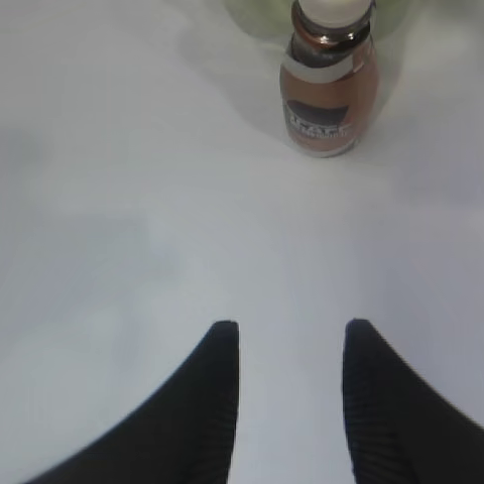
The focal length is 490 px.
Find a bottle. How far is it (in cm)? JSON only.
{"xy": [328, 71], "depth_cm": 24.4}
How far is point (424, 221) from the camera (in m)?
0.345
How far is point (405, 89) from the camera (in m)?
0.361
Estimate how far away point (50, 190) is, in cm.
36.9
